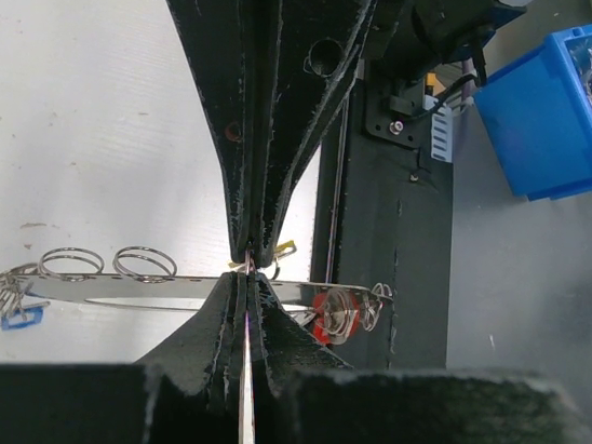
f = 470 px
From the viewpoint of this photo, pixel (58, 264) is 0.336 m away.
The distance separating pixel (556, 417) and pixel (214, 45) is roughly 0.103 m.
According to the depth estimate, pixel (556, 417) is 0.033 m from the camera.
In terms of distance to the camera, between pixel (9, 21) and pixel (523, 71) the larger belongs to pixel (523, 71).
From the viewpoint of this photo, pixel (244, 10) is 0.104 m away.
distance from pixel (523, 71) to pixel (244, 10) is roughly 0.470 m
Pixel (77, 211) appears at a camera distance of 0.349 m.
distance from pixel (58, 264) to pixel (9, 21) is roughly 0.201 m
